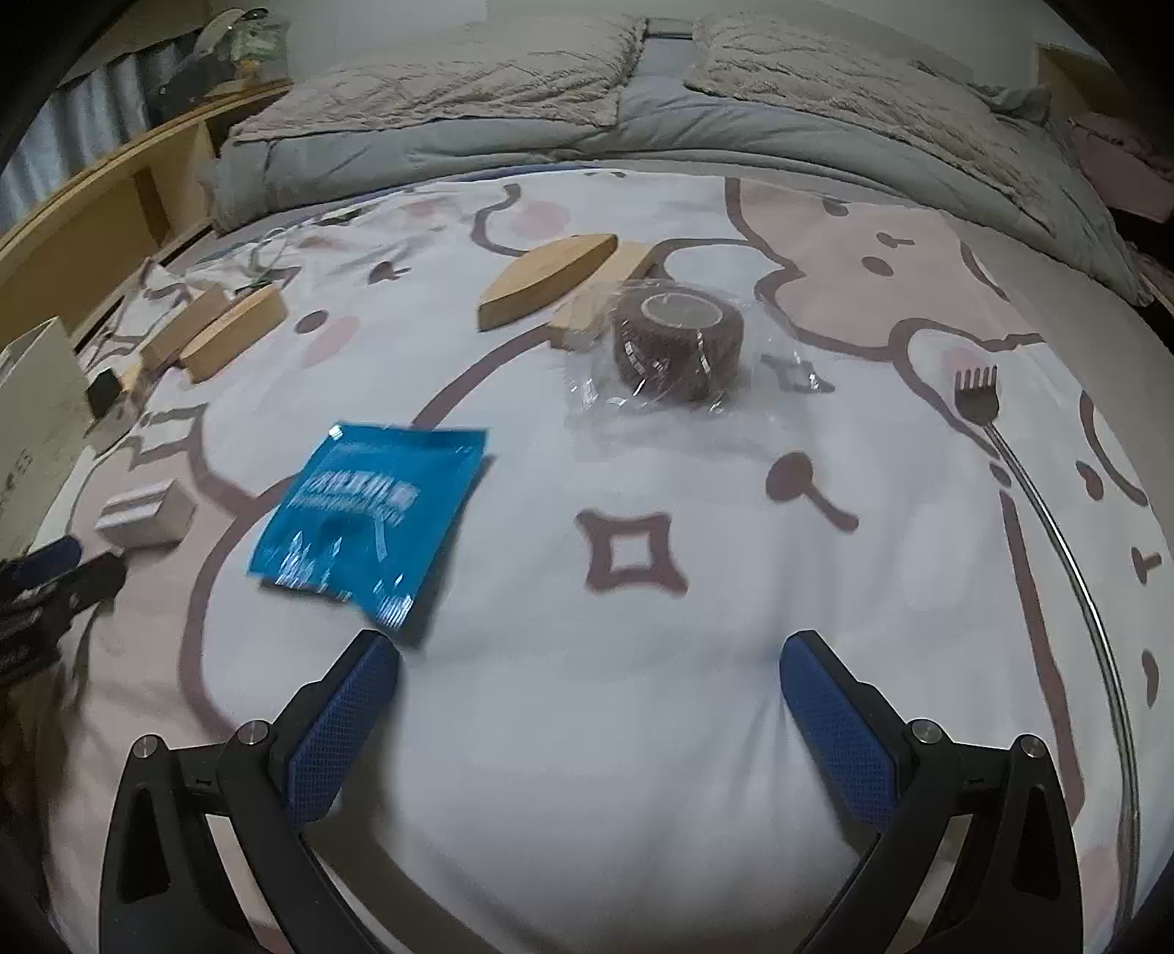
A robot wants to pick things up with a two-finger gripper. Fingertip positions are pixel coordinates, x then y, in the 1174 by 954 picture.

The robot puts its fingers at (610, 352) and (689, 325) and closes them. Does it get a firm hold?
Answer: No

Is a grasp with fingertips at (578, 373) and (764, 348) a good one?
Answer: Yes

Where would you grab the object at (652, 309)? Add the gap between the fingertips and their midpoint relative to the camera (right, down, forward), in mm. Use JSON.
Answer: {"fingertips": [[581, 346], [765, 365]], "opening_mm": 70, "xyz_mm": [31, -57, 161]}

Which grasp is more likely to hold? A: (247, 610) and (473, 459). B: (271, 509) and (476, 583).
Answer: B

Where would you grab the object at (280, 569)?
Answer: [[277, 616], [445, 422]]

